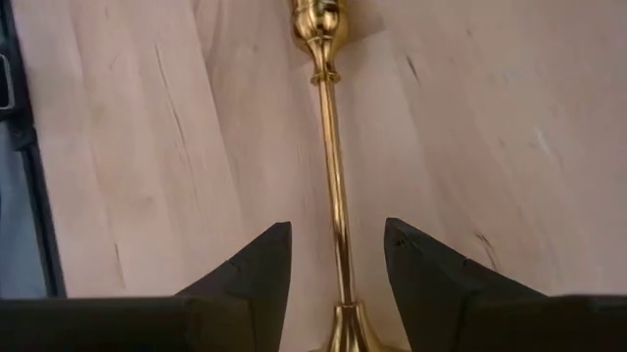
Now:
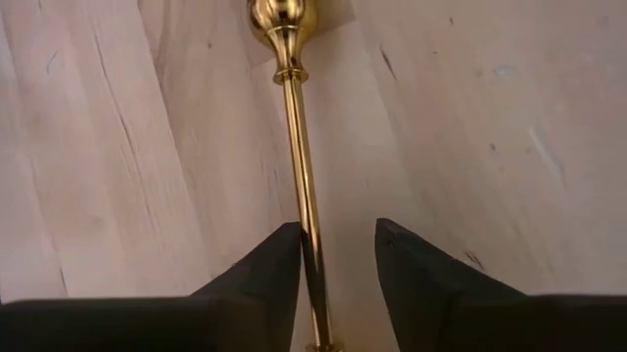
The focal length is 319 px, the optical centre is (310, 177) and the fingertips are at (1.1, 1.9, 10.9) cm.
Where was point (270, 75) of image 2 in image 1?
[308, 77]
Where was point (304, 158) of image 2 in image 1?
[336, 158]
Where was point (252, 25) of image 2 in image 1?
[294, 35]
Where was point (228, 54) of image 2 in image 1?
[272, 57]
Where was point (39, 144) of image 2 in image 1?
[100, 133]
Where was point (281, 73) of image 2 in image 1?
[318, 76]
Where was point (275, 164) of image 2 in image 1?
[310, 154]
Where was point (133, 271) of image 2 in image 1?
[181, 244]
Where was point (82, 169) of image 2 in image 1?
[137, 155]
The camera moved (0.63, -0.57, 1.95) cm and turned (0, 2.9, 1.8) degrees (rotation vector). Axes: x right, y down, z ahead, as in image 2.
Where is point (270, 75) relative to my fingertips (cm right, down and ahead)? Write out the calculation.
Same point in image 1: (308, 77)
Lens distortion: small
With the camera's turn undone = (308, 77) rotated by (0, -2.9, -1.8) degrees = (289, 77)
Parallax in x = 289 - 270 = 19 px
Pixels from centre = 289 - 310 = -21 px
Depth = (focal length * move right - pixels from centre * move ahead) / parallax = (319 * 0.63 - (-21) * 1.95) / 19 = (200.97 - (-40.95)) / 19 = 241.92 / 19 = 12.7 cm
Right of the camera = (x - centre x) * depth / focal length = (270 - 310) * 12.7 / 319 = -1.6 cm
Down from the camera = (y - centre y) * depth / focal length = (75 - 177) * 12.7 / 319 = -4.1 cm
From the fingertips = (right, down, depth) - fingertips = (-1.6, -4.1, 12.7) - (1.1, 1.9, 10.9) = (-2.7, -6.0, 1.8) cm
Between the fingers? no
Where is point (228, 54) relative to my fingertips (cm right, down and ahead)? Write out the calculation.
Same point in image 1: (272, 57)
Lens distortion: small
With the camera's turn undone = (272, 57) rotated by (0, -2.9, -1.8) degrees = (252, 58)
Parallax in x = 252 - 228 = 24 px
Pixels from centre = 252 - 310 = -58 px
Depth = (focal length * move right - pixels from centre * move ahead) / parallax = (319 * 0.63 - (-58) * 1.95) / 24 = (200.97 - (-113.1)) / 24 = 314.07 / 24 = 13.1 cm
Right of the camera = (x - centre x) * depth / focal length = (228 - 310) * 13.1 / 319 = -3.4 cm
Down from the camera = (y - centre y) * depth / focal length = (54 - 177) * 13.1 / 319 = -5.1 cm
From the fingertips = (right, down, depth) - fingertips = (-3.4, -5.1, 13.1) - (1.1, 1.9, 10.9) = (-4.5, -7.0, 2.2) cm
Between the fingers? no
